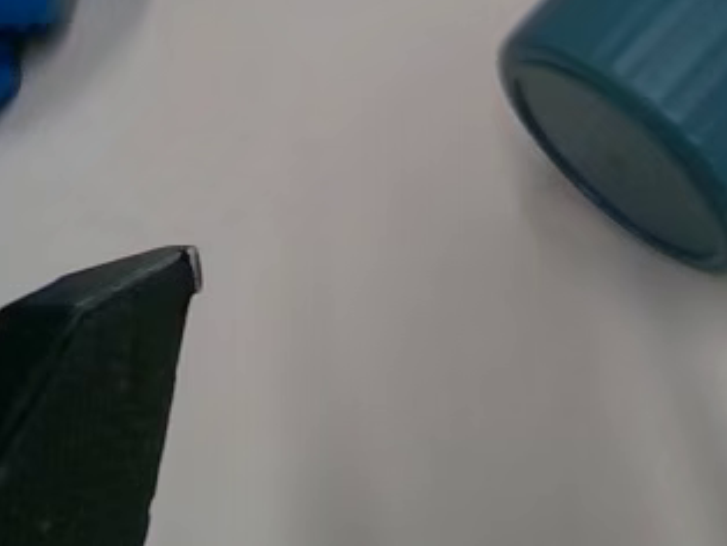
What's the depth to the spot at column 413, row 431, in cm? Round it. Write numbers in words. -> twenty-three centimetres
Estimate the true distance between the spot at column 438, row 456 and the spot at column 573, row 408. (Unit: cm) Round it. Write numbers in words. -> three centimetres
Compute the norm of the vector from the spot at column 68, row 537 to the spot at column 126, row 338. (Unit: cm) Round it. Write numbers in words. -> two centimetres
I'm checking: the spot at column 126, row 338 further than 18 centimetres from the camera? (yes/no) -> no
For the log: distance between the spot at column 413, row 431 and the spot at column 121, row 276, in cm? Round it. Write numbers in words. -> fifteen centimetres
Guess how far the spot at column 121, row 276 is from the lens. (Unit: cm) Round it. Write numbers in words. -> nine centimetres
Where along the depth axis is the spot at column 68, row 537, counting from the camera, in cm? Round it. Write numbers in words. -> seven centimetres
